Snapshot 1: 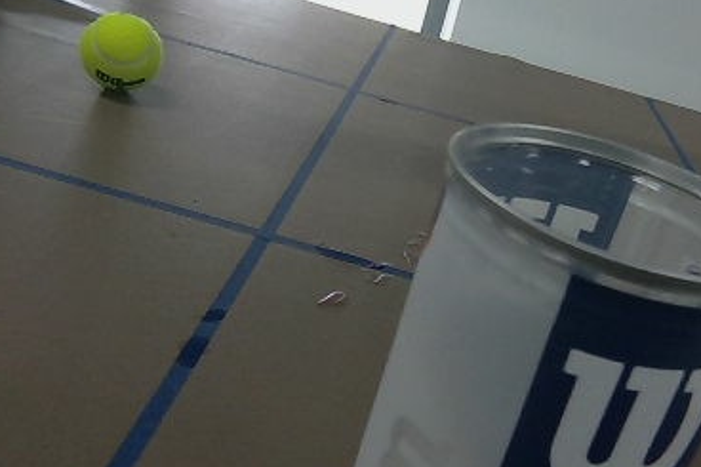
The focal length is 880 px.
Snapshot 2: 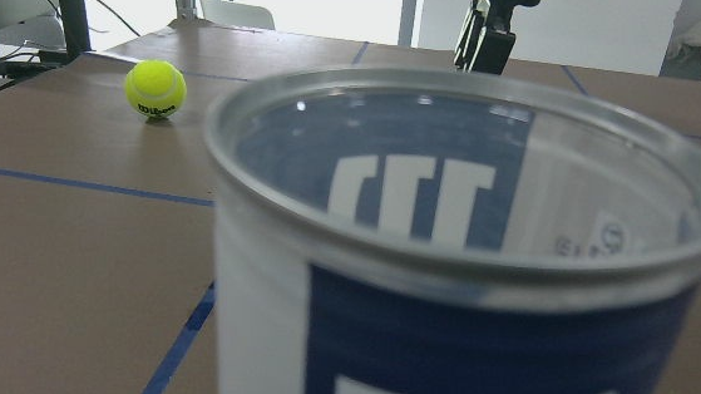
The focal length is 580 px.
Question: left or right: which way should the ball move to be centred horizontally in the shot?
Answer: right

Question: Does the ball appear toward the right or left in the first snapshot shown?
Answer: left

